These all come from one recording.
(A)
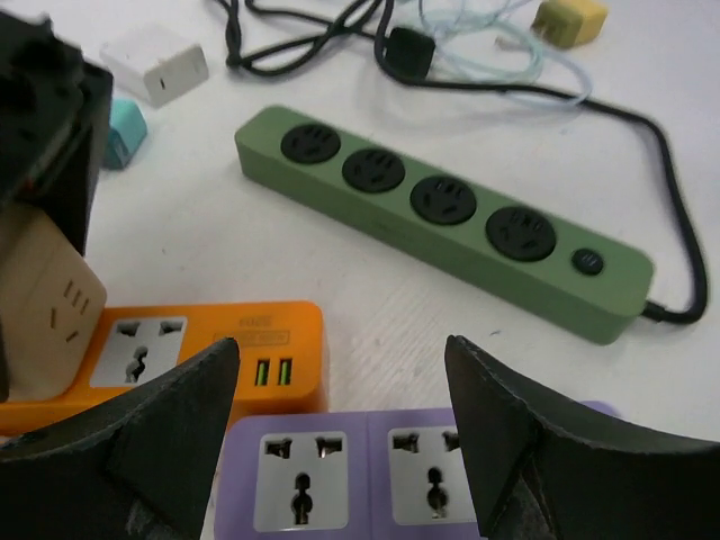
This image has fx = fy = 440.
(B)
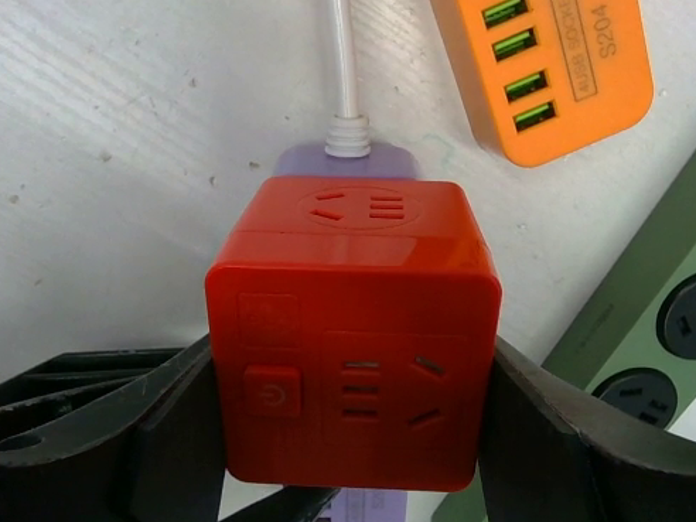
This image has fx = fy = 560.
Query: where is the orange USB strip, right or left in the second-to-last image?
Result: left
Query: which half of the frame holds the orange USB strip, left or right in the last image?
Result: right
